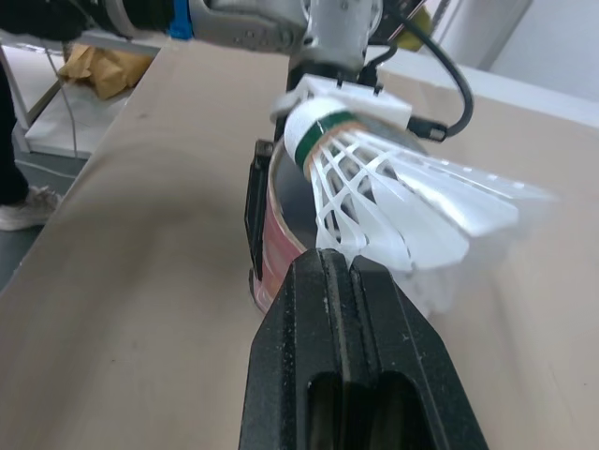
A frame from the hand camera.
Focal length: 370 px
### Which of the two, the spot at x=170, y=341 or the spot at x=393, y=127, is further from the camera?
The spot at x=170, y=341

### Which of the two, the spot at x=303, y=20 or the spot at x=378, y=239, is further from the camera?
The spot at x=303, y=20

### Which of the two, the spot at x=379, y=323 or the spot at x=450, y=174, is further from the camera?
The spot at x=450, y=174

